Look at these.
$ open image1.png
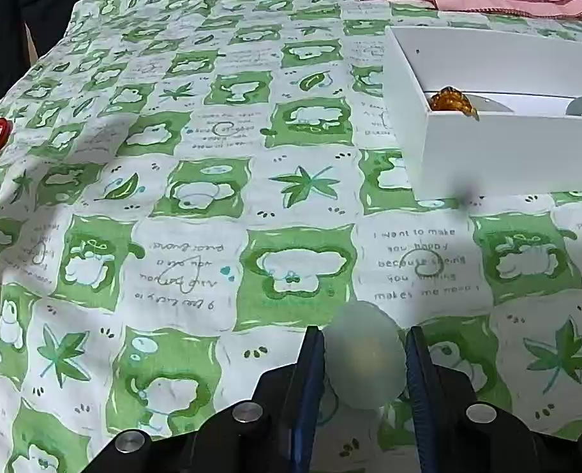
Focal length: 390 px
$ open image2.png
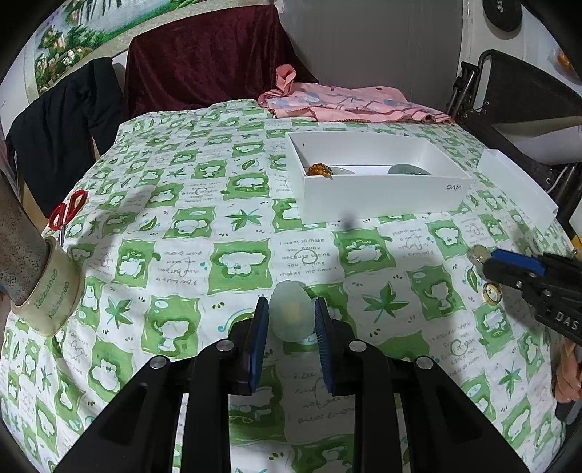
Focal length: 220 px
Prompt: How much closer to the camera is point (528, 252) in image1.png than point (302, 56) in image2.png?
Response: 413mm

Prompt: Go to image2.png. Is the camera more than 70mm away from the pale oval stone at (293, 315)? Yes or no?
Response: yes

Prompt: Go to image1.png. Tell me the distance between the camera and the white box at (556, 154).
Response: 140mm

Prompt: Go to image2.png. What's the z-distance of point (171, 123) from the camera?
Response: 404mm

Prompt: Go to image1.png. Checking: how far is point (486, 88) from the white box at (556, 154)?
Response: 94mm

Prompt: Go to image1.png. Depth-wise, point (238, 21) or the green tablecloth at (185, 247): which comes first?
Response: the green tablecloth at (185, 247)

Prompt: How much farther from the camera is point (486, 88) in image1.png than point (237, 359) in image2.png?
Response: 144mm

